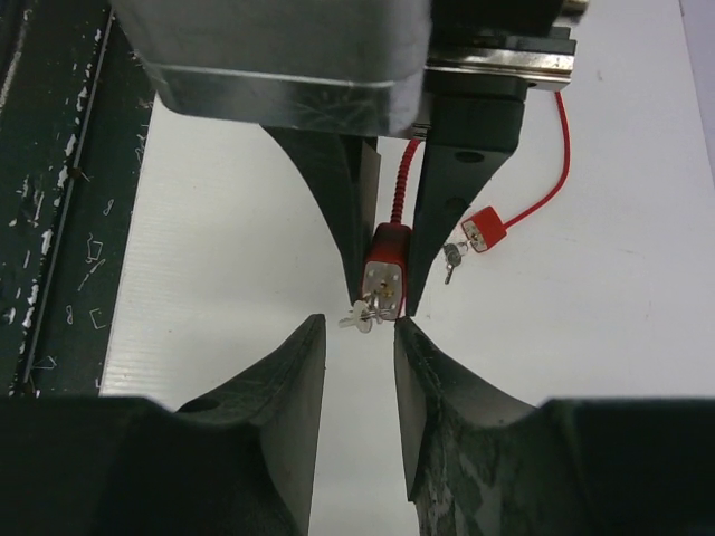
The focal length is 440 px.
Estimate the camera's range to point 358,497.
That's 31.7 cm.

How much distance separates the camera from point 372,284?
Approximately 18.4 cm.

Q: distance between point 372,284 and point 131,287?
Estimated: 19.2 cm.

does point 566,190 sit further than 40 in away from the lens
No.

